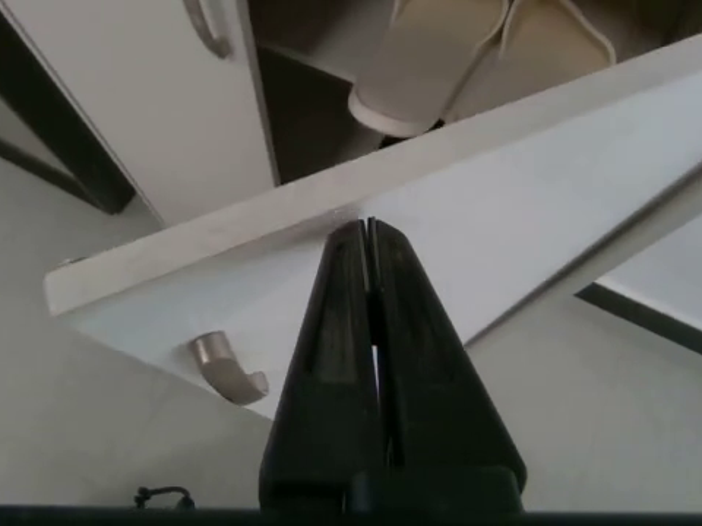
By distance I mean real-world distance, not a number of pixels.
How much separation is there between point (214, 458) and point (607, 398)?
0.76m

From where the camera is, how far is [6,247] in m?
1.10

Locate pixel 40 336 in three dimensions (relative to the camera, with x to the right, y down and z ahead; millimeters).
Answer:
(-683, 162, 1023)

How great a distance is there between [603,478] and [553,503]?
10.0 cm

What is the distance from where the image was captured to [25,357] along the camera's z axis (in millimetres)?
1007

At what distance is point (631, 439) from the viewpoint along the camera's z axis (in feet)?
2.96

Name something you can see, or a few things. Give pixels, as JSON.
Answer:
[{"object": "door", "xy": [569, 190]}, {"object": "handle", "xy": [225, 364]}]

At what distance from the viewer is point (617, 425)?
912 millimetres

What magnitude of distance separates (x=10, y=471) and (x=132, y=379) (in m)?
0.29

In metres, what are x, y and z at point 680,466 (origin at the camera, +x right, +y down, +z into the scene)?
(0.586, 0.364, 0.880)

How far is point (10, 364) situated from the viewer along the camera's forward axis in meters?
1.00

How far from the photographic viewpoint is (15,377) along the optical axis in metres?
0.99

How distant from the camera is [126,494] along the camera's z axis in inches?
35.35

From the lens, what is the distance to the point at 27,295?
1059 mm

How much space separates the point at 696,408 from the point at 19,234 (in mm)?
1487
